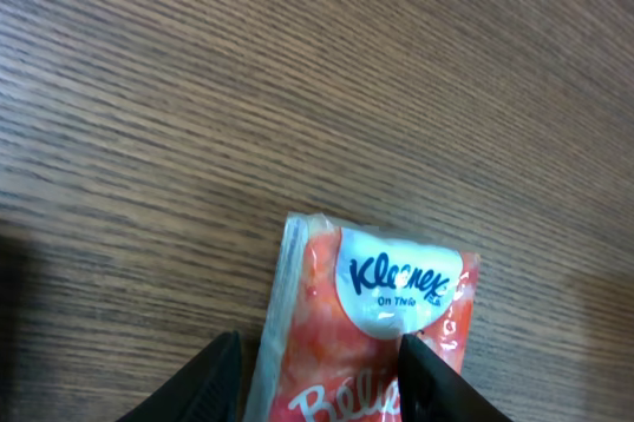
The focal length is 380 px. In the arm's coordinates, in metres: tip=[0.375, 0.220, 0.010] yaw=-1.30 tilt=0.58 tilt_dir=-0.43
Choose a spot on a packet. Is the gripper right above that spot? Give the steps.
Packet: pixel (371, 287)
Spot straight below the gripper: (317, 351)
Error right in the image ≈ 0.011 m
Error up in the image ≈ 0.017 m
Image right, in the arm's axes = (cos(yaw), sin(yaw)) = (cos(-1.30), sin(-1.30)) = (0.267, -0.964)
Image up, in the arm's axes = (-sin(yaw), cos(yaw)) = (0.964, 0.267)
Move = error right * image right + error up * image up = 0.011 * (0.267, -0.964) + 0.017 * (0.964, 0.267) = (0.019, -0.006) m
New position = tip + move = (0.375, 0.220) + (0.019, -0.006) = (0.394, 0.214) m
Distance to move = sqrt(0.019^2 + (-0.006)^2) = 0.01992 m
Lined up (within 0.02 m)? 0.01992 < 0.02, so yes
